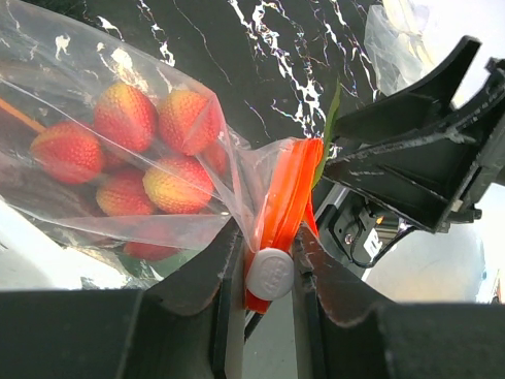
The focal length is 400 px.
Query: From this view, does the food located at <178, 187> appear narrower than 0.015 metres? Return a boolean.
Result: False
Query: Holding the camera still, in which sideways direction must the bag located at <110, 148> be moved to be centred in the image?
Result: Right.
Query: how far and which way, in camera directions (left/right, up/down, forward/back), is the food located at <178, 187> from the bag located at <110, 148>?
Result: Right 0.04 metres, down 0.02 metres, back 0.00 metres.
